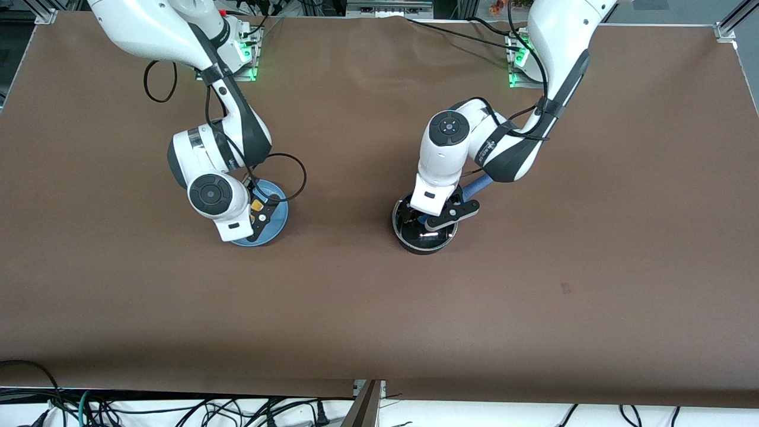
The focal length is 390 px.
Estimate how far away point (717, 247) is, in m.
1.080
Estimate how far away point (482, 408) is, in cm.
95.4
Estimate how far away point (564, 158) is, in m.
1.164
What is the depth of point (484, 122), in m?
0.697
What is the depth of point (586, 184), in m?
1.135
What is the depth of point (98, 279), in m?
1.048
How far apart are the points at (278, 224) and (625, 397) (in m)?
0.998
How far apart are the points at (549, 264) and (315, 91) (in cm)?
87.6
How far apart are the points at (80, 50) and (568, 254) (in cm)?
167.8
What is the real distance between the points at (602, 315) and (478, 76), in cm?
80.0
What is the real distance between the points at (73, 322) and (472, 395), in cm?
104.6
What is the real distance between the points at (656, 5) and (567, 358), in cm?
248.3
